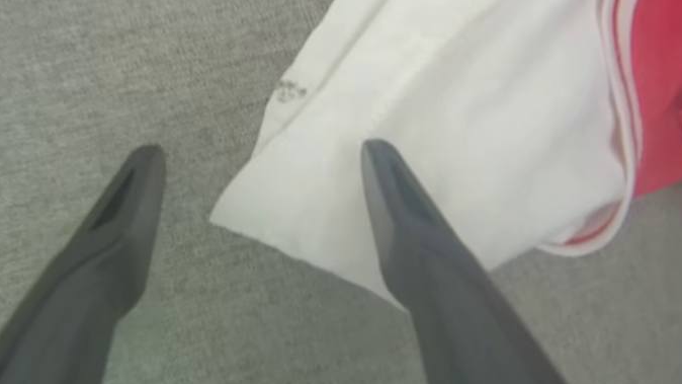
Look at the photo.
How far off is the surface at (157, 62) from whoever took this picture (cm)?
approx. 12.6 centimetres
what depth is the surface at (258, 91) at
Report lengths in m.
approx. 0.133 metres
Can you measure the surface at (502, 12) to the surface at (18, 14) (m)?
approx. 0.122 metres
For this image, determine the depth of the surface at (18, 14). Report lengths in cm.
approx. 11.7 centimetres
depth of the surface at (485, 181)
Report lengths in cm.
approx. 11.6 centimetres
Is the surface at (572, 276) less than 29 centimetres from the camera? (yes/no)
yes
